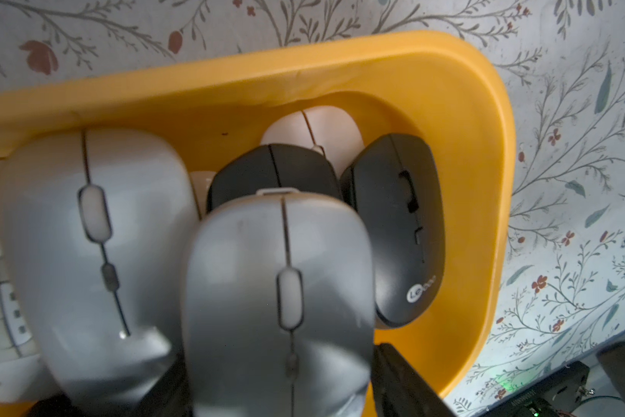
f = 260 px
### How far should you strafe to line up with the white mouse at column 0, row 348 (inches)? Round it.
left by 4 in

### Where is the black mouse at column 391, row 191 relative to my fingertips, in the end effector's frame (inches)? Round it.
right by 2 in, up by 2 in, forward by 1 in

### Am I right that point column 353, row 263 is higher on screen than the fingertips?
yes

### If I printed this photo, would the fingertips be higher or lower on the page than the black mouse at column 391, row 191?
lower

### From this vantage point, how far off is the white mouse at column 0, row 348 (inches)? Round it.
3 in

